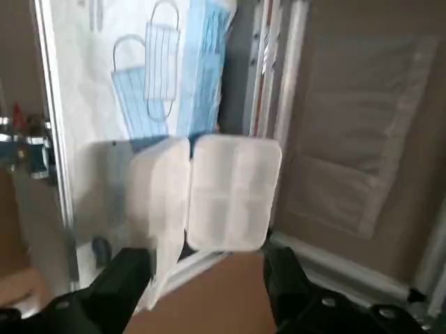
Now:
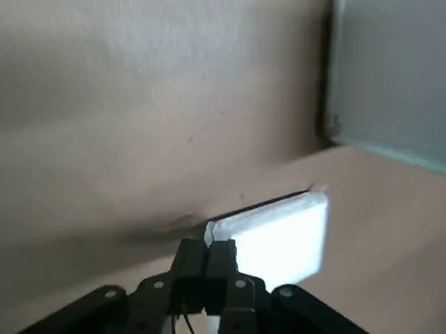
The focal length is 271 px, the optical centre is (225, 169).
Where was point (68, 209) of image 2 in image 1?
out of view
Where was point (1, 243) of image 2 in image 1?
out of view
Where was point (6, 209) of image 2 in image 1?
out of view
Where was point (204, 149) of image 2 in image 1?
out of view
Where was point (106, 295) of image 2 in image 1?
on the gripper
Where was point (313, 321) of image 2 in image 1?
on the gripper
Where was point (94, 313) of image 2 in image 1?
on the gripper
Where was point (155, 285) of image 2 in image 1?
on the gripper
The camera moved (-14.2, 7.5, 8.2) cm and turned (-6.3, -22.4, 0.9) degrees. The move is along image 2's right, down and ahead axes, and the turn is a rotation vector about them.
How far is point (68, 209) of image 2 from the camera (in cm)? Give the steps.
In image 1: out of view, so can't triangulate
Estimated depth ≈ 14.2 cm
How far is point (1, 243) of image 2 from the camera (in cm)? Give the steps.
In image 1: out of view, so can't triangulate
Estimated depth ≈ 13.3 cm
